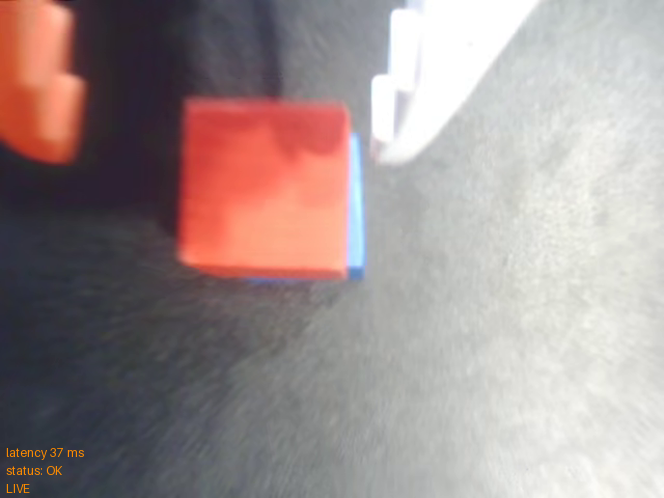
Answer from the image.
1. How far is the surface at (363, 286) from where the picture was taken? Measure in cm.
I'd estimate 19.3 cm.
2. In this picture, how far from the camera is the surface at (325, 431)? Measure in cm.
The surface at (325, 431) sits about 18.5 cm away.
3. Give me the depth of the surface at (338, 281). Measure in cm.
It's 19.3 cm away.
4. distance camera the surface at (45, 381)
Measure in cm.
It's roughly 19.1 cm from the lens.
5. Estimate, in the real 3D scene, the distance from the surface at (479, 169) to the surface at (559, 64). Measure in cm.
roughly 4.2 cm
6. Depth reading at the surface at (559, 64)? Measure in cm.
The surface at (559, 64) sits about 20.3 cm away.
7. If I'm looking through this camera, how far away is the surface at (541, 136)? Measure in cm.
Estimated at 19.9 cm.
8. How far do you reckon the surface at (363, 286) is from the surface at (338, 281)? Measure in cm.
About 0.7 cm apart.
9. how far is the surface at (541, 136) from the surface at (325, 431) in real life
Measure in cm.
My estimate is 10.5 cm.
